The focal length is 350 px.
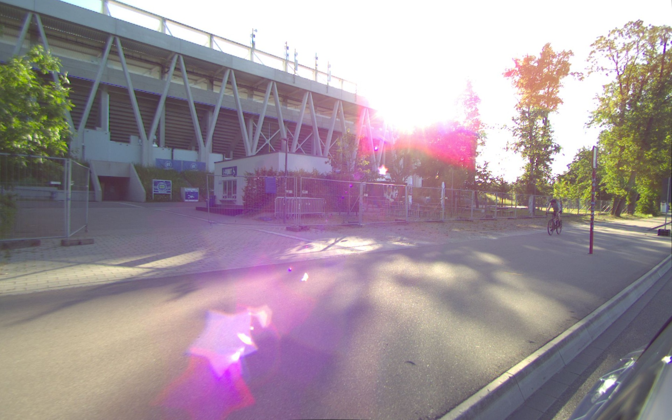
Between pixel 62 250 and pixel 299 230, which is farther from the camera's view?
pixel 299 230

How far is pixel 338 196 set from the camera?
23.2 metres

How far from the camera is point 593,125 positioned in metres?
49.5

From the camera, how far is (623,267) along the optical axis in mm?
7733

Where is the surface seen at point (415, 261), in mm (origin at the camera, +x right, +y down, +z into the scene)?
(1824, 1173, 7576)

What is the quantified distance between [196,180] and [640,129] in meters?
54.4

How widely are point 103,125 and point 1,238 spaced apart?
5159 cm

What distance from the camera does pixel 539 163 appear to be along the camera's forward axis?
45.1 m

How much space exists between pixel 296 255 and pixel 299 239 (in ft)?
8.83

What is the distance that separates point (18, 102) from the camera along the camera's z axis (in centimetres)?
879

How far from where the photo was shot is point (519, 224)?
20.4m

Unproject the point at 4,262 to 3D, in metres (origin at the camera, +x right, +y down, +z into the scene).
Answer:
(-5.88, 0.97, 6.25)

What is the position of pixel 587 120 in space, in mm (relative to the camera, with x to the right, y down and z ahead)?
(35719, -11480, 48526)

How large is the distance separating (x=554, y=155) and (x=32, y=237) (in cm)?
5040

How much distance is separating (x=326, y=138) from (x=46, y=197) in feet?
156

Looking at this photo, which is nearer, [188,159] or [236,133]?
[188,159]

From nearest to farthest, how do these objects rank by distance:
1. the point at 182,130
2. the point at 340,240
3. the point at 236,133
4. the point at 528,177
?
the point at 340,240 → the point at 528,177 → the point at 182,130 → the point at 236,133

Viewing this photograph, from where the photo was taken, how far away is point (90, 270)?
19.1ft

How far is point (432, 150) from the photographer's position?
42086 millimetres

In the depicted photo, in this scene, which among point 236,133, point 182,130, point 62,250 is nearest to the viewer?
point 62,250

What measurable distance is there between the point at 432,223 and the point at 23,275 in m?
16.7

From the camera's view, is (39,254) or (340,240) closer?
(39,254)

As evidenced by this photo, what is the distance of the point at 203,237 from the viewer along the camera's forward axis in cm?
1024
